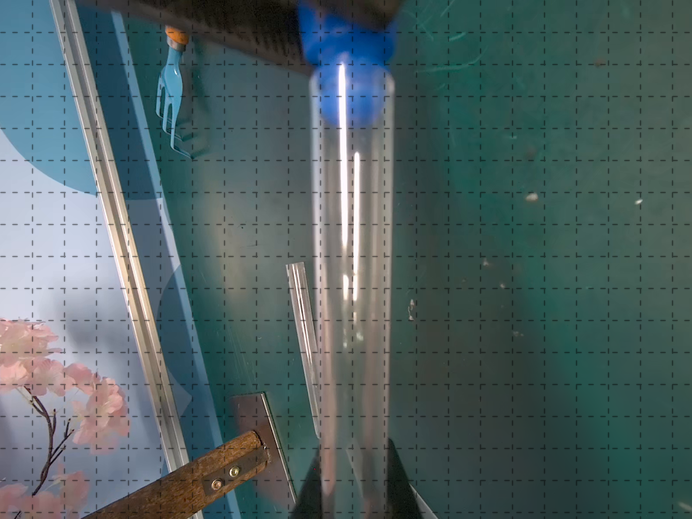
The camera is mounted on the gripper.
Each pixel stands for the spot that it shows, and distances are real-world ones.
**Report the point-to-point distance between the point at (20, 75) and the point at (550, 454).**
70.6 cm

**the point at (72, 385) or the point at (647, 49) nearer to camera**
the point at (647, 49)

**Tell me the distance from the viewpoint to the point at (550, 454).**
12.2 cm

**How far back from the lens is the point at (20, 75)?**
43.6 cm

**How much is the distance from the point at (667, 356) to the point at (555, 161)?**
7.3 cm

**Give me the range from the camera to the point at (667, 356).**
9.3 cm

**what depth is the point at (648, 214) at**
9.4 cm

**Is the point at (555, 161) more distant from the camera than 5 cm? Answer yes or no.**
yes

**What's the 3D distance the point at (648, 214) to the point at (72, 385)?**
50.6 cm

